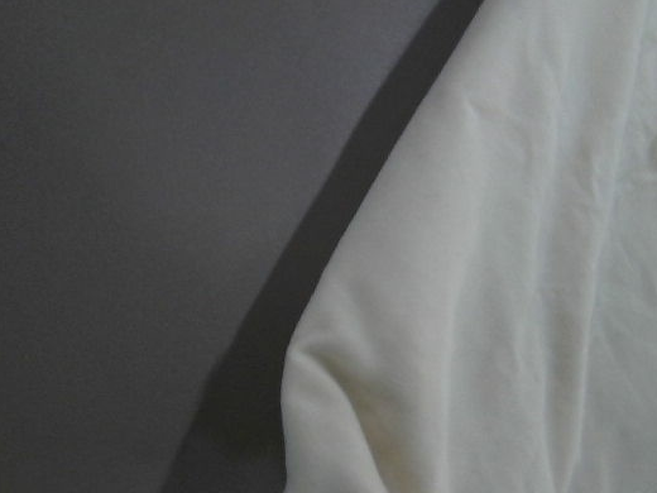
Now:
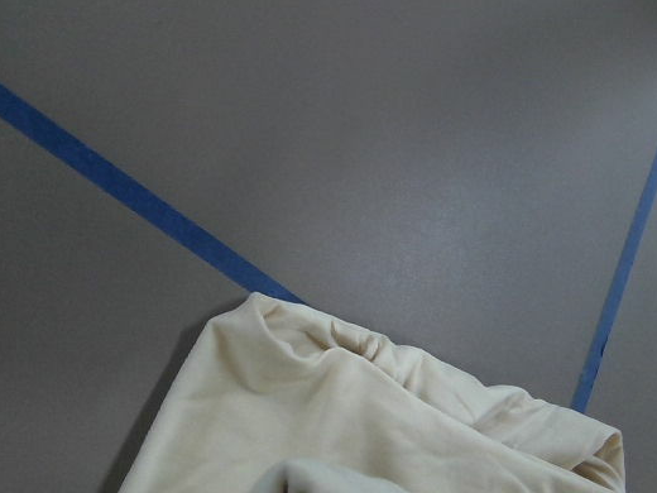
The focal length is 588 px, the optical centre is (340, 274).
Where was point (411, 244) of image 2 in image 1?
out of view
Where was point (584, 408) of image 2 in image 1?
out of view
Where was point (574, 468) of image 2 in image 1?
out of view
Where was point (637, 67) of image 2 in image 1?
out of view
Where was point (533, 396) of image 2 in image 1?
out of view
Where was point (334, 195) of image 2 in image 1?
out of view
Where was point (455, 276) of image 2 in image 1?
out of view
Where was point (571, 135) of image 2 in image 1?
out of view
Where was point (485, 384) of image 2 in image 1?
out of view
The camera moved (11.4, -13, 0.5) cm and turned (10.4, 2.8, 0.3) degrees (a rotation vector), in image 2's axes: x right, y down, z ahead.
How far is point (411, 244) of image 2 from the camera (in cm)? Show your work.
Same point in image 1: out of view, so can't triangulate
Depth ≈ 27.1 cm
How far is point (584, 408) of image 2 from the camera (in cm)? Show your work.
Same point in image 1: out of view, so can't triangulate
Depth ≈ 30.1 cm
